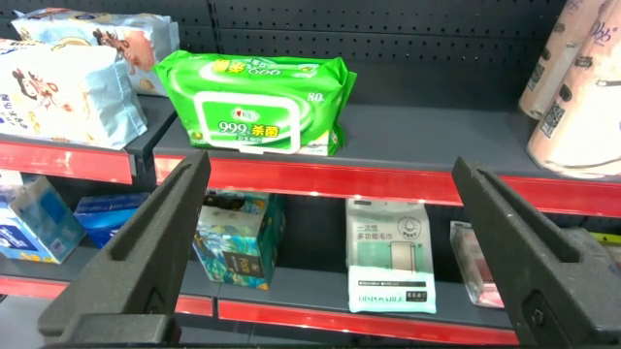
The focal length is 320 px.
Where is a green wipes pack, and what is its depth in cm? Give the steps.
Pixel: (258, 102)
Endpoints: (170, 99), (344, 107)
Size in pixels = √((344 - 170)² + (107 - 99)²) = 174 px
Real size ≈ 18.6 cm
Distance = focal length × real size / size in pixels = 320 × 18.6 / 174 = 34.2 cm
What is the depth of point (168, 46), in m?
0.458
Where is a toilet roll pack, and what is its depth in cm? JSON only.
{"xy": [572, 87], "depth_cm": 33.2}
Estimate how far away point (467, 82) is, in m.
0.532
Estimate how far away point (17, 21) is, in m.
0.445
